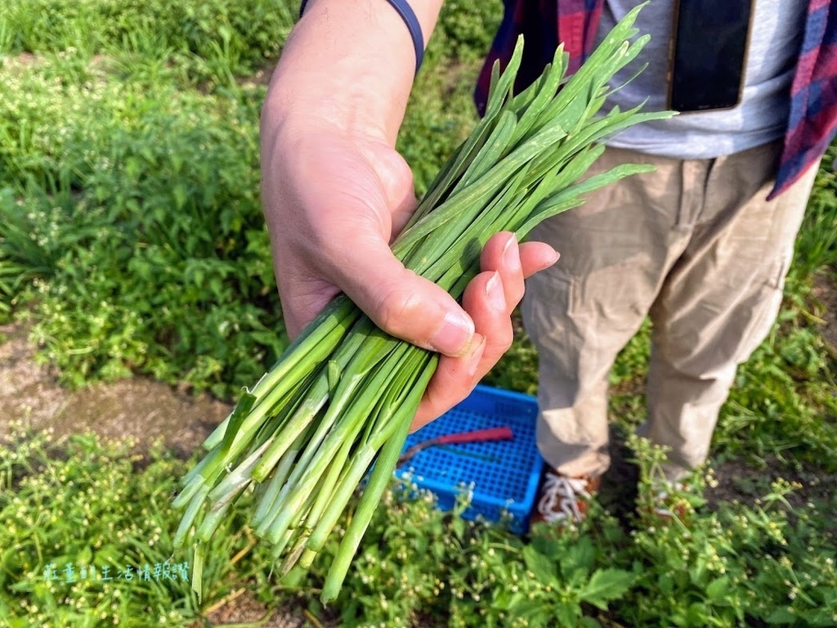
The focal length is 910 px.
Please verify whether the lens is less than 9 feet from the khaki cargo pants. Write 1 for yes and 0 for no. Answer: 1
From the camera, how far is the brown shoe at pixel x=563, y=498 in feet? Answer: 7.1 feet
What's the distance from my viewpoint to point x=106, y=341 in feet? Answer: 8.3 feet
